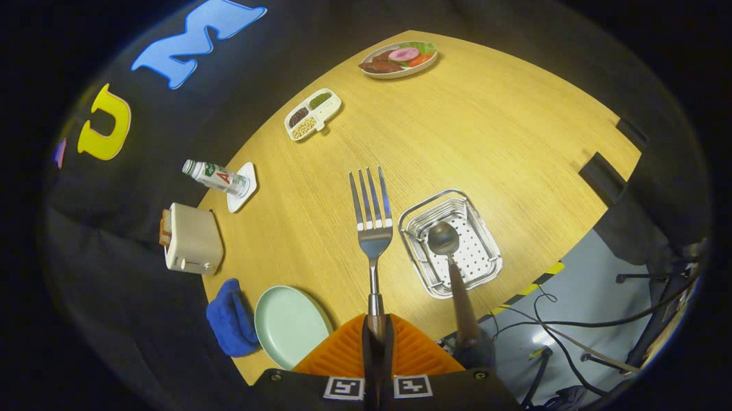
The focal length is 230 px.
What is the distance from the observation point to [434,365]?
0.235 feet

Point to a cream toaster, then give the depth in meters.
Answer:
(191, 239), 0.466 meters

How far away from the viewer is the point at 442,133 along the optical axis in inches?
14.29

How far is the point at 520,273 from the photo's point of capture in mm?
228

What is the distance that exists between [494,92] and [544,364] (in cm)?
128.2

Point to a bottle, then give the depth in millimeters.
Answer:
[215, 177], 491 millimeters

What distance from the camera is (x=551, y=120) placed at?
10.58 inches

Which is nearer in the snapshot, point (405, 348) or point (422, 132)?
point (405, 348)

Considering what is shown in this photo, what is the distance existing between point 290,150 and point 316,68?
396 mm

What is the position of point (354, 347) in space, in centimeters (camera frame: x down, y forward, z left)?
(8.0, 9.2, 0.7)

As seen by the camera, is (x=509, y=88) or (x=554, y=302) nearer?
(x=509, y=88)

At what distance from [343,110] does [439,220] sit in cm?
40.2

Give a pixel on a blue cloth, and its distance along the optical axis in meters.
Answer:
(230, 320), 0.365 meters

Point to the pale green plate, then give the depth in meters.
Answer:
[288, 324], 0.352 meters

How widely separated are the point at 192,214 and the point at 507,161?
2.639 feet

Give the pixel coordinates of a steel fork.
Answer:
(371, 220)

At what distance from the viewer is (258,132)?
71.5cm

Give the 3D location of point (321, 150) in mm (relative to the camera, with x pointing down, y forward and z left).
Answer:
(-142, 490, 99)

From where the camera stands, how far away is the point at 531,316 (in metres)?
0.738

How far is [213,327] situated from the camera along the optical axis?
39.0cm

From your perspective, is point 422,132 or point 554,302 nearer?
point 422,132

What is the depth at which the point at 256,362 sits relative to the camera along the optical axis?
0.365m

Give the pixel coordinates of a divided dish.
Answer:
(311, 113)
